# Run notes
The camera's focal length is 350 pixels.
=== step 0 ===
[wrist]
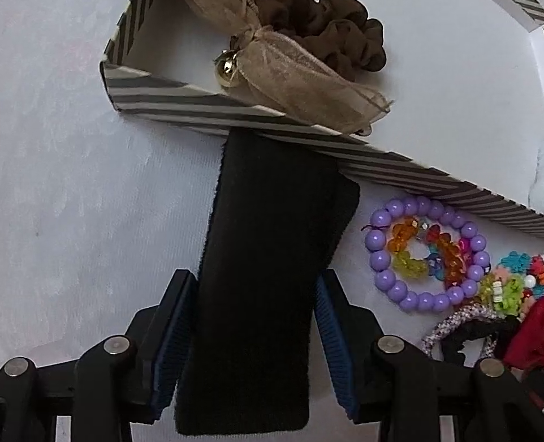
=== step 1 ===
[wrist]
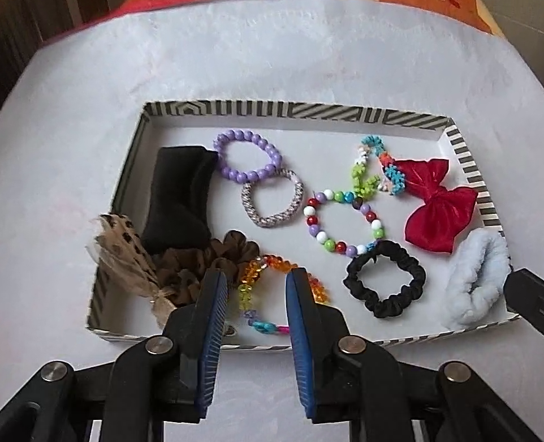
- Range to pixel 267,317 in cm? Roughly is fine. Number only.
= 25
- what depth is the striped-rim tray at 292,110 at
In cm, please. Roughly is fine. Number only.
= 33
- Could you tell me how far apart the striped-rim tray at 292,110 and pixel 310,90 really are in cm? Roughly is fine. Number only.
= 6
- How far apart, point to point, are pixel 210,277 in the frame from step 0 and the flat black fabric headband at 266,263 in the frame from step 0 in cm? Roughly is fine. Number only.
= 2
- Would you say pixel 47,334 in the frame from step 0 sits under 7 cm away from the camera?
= no
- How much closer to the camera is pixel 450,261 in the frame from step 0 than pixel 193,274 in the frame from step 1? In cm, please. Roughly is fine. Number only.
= 9
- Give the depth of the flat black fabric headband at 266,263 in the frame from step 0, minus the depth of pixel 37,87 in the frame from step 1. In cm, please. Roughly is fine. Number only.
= -25
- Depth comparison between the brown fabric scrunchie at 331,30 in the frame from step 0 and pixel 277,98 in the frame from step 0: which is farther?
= brown fabric scrunchie at 331,30 in the frame from step 0
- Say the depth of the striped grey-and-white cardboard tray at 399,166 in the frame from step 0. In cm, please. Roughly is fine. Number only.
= 13
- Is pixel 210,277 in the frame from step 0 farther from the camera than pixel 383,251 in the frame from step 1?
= no
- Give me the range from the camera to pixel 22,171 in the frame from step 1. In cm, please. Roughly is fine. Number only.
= 30
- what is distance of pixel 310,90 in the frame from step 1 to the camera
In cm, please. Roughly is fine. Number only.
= 37
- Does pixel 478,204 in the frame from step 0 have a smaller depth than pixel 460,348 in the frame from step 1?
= yes
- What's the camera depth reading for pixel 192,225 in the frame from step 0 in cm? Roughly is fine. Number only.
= 13
